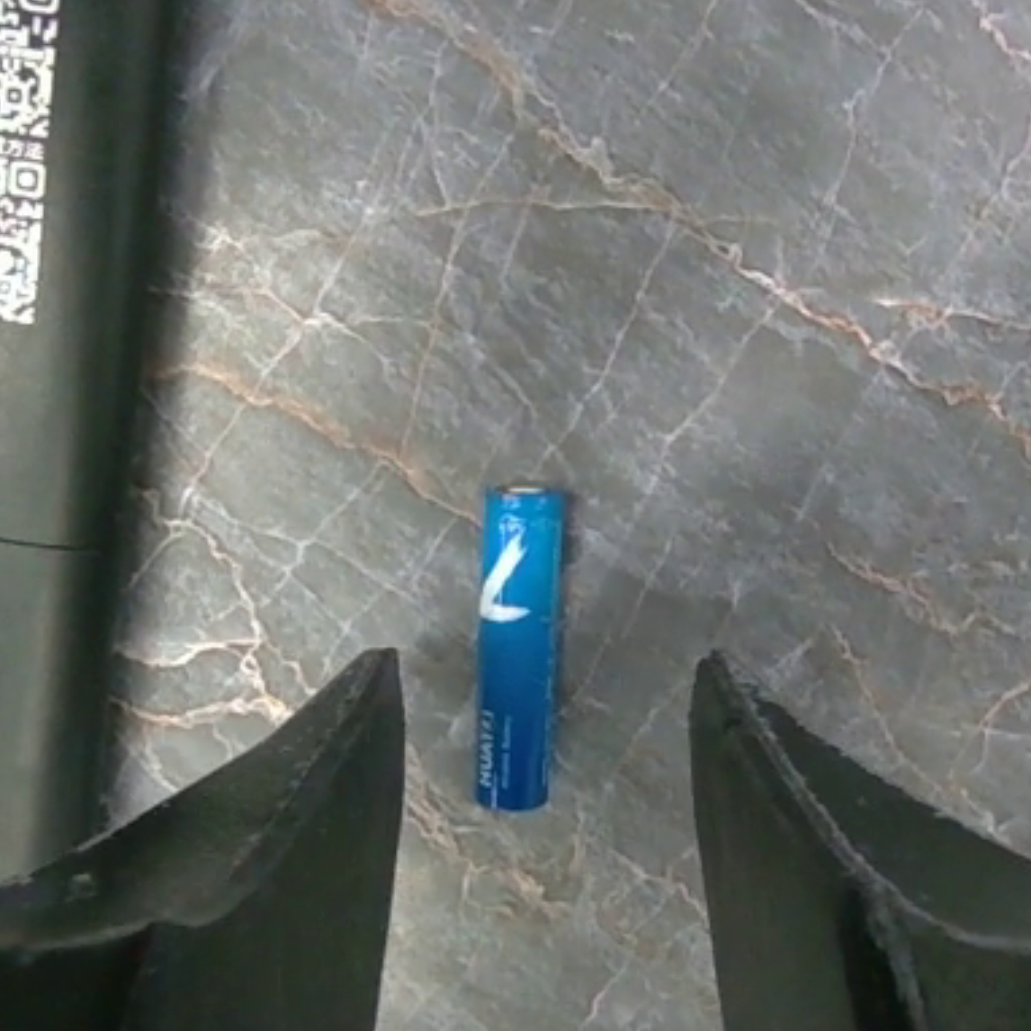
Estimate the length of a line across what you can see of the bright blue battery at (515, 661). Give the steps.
Physical span ≈ 4.3 cm
Edge pixels: (506, 811), (527, 487)
Span in pixels = √((527 - 506)² + (811 - 487)²) = 325 px
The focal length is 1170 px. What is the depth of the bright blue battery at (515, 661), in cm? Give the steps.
Distance from the camera = focal length · physical span / span in pixels = 1170 · 4.3 / 325 = 15.5 cm
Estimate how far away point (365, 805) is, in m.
0.11
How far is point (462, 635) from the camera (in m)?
0.16
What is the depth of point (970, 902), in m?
0.07
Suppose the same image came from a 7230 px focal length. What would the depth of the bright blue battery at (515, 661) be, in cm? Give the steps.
Distance from the camera = focal length · physical span / span in pixels = 7230 · 4.3 / 325 = 95.7 cm
